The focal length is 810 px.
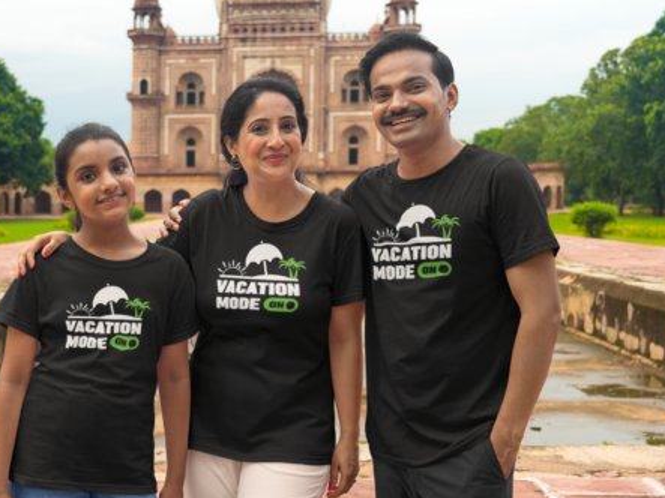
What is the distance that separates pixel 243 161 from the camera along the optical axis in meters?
1.95

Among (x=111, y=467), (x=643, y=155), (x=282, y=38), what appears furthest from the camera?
(x=282, y=38)

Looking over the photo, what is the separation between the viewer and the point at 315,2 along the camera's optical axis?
41866 millimetres

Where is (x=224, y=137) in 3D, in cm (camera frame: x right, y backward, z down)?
(-28, -207, -29)

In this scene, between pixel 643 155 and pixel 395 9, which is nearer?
pixel 643 155

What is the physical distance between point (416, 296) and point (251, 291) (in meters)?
0.38

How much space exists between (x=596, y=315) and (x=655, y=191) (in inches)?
1047

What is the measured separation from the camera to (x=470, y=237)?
5.93ft

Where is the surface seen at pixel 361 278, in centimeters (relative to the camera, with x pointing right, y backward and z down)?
(7, -194, 7)

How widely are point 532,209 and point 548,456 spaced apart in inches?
74.3

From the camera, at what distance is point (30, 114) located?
34.9m

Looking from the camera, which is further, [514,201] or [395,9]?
[395,9]

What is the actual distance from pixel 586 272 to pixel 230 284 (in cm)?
706

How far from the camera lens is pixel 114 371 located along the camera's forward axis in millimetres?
1782

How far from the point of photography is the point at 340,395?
1.94 m

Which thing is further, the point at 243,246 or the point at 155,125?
the point at 155,125

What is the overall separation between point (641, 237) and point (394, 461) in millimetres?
16928

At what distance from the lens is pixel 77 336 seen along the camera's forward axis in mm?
1774

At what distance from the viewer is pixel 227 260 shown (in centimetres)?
192

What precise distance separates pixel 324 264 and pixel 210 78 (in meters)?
40.9

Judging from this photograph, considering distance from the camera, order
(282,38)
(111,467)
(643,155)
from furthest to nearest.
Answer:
1. (282,38)
2. (643,155)
3. (111,467)

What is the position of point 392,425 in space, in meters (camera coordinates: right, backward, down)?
(0.14, -1.89, 0.41)

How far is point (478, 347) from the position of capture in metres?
1.82
